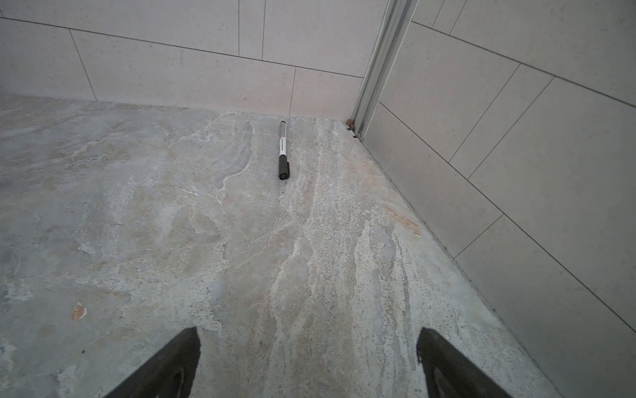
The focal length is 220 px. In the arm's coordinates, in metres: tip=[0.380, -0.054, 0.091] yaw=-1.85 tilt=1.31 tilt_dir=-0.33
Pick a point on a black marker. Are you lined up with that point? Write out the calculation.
Black marker: at (283, 165)
Spot straight below the gripper: (289, 382)
Gap right in the image ≈ -0.027 m
Gap up in the image ≈ 0.221 m
Image right, in the arm's axes = (cos(yaw), sin(yaw)) = (cos(-1.85), sin(-1.85)) = (-0.276, -0.961)
Image up, in the arm's axes = (-sin(yaw), cos(yaw)) = (0.961, -0.276)
Move = gap right × image right + gap up × image up = -0.027 × (-0.276, -0.961) + 0.221 × (0.961, -0.276) = (0.220, -0.035) m
Goal = tip + move = (0.380, -0.054) + (0.220, -0.035) = (0.600, -0.089) m
Distance to move = √(0.220² + (-0.035)²) = 0.223 m
Lined up (within 0.02 m)? 0.223 ≥ 0.02, so no
